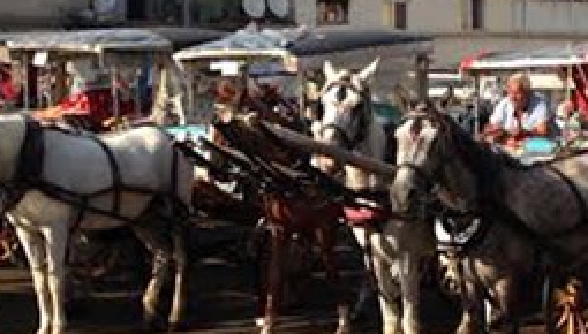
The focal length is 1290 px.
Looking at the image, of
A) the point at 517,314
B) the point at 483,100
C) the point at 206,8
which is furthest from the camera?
the point at 206,8

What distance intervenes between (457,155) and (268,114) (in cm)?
274

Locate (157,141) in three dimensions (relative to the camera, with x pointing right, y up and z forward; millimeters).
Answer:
(-1137, 214, 10873)

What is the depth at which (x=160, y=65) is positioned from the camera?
13996mm

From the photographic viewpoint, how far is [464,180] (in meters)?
7.87

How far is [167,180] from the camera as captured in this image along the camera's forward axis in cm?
1081

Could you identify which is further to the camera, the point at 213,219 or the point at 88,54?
the point at 88,54

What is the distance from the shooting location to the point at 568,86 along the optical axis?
58.3 ft

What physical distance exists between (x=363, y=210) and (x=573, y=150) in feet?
5.97

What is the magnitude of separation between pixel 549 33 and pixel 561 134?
105ft

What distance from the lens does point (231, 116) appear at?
31.1 ft

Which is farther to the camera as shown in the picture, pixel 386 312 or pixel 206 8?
pixel 206 8

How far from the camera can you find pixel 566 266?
8397 millimetres

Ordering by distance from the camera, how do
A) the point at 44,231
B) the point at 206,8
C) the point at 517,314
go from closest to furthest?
1. the point at 517,314
2. the point at 44,231
3. the point at 206,8

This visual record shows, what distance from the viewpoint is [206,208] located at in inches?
459

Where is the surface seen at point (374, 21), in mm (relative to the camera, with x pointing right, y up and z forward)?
(2345, 4220, 37261)

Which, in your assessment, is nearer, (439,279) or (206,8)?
(439,279)

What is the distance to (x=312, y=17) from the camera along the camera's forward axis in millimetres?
35859

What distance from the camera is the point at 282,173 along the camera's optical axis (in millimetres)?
9310

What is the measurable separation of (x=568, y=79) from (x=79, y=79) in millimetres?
6954

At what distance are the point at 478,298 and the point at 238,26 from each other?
25.8m

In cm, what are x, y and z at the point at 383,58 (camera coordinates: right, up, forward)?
(86, 104, 1227)

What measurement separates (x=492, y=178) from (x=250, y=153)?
200 cm
